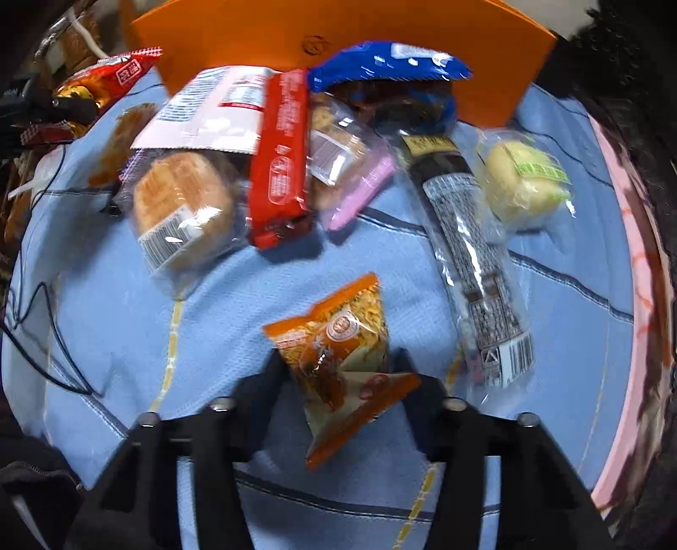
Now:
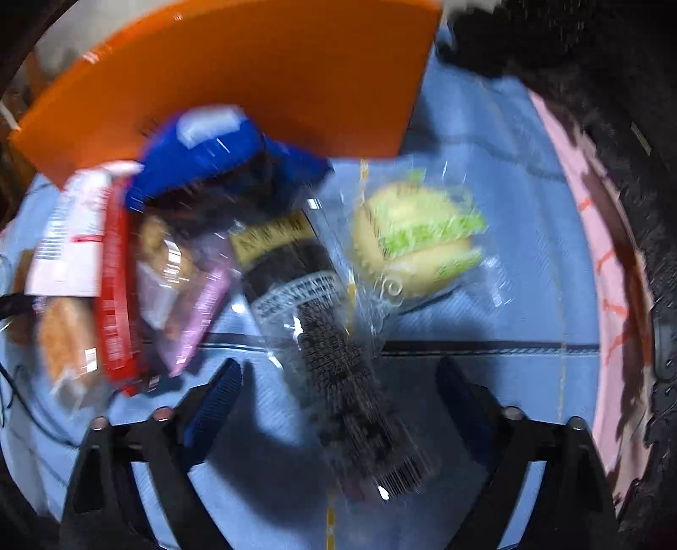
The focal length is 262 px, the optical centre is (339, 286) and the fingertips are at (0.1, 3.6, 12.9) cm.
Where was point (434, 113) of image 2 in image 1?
[520, 109]
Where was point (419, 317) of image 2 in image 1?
[521, 239]
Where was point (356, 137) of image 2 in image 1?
[479, 106]
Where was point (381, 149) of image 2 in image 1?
[495, 119]
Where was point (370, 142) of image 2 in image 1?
[488, 112]
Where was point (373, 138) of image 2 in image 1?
[491, 110]
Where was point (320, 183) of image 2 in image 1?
[453, 129]
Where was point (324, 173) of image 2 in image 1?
[455, 124]
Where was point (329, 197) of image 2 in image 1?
[461, 140]
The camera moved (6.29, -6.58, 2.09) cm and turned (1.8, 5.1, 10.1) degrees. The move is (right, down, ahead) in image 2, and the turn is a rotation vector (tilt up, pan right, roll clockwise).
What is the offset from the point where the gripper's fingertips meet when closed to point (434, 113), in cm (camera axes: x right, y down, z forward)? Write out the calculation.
Same point in image 1: (520, 109)
Lens distortion: too large to triangulate
Depth by eye ≈ 18.8 cm
Right of the camera ≈ 8.6 cm
Down from the camera ≈ -15.7 cm
From the fingertips = (right, down, depth) − fingertips = (8.6, -15.7, 18.8) − (0.1, 3.6, 12.9) = (8.5, -19.3, 5.9) cm
Between the fingers? no
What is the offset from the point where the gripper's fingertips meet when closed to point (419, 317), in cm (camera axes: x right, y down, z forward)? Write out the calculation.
Same point in image 1: (521, 239)
Lens distortion: too large to triangulate
Depth by eye ≈ 13.8 cm
Right of the camera ≈ 4.4 cm
Down from the camera ≈ 1.7 cm
From the fingertips = (right, down, depth) − fingertips = (4.4, 1.7, 13.8) − (0.1, 3.6, 12.9) = (4.3, -1.9, 0.9) cm
Between the fingers? maybe
